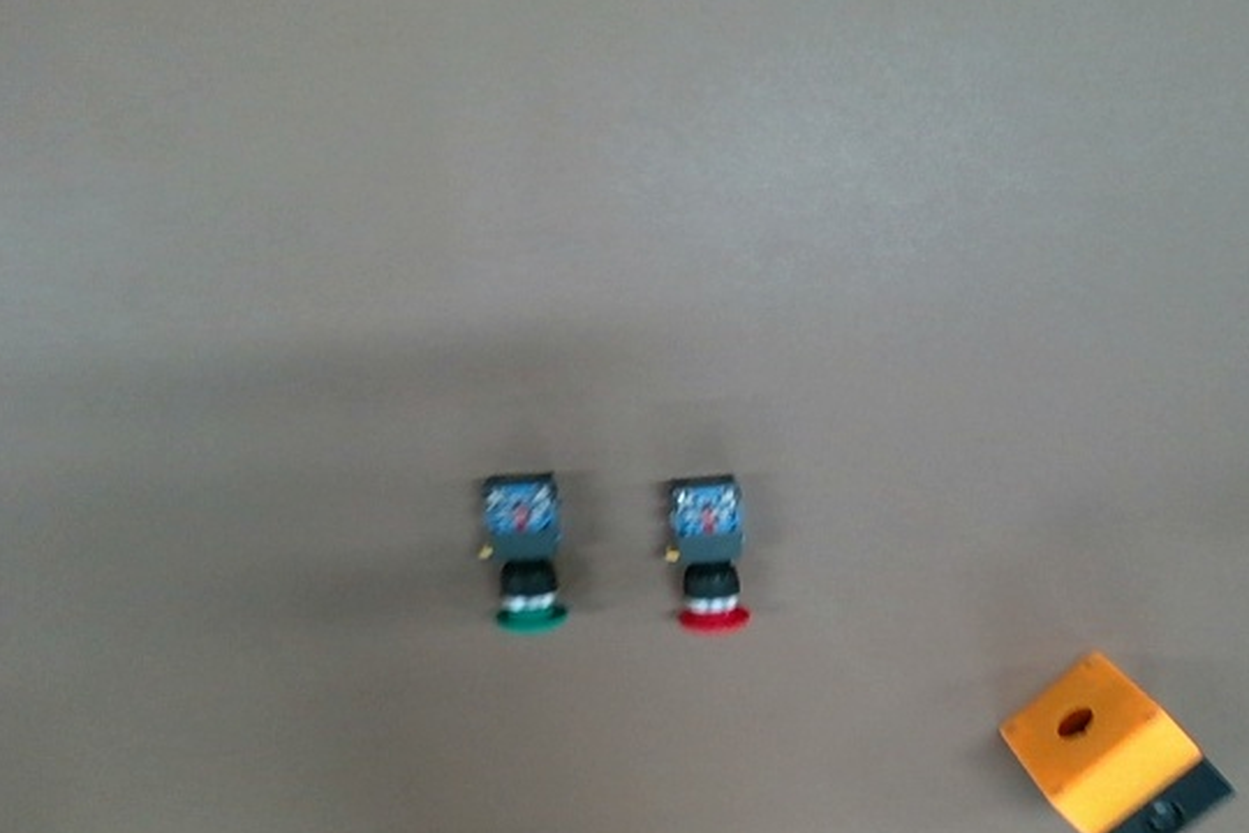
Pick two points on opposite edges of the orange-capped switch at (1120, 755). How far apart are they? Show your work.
Physical size ≈ 7.2 cm
Endpoints: (1056, 809), (1168, 716)
Size in the image = √((1168 − 1056)² + (809 − 716)²) = 146 px
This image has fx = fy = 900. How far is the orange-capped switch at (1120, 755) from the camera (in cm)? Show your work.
Distance = focal length × physical size / size in the image = 900 × 7.2 / 146 = 44.4 cm
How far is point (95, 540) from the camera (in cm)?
47.0
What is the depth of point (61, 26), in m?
0.395
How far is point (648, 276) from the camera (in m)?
0.436
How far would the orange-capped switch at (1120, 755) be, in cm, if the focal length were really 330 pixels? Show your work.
Distance = focal length × physical size / size in the image = 330 × 7.2 / 146 = 16.3 cm
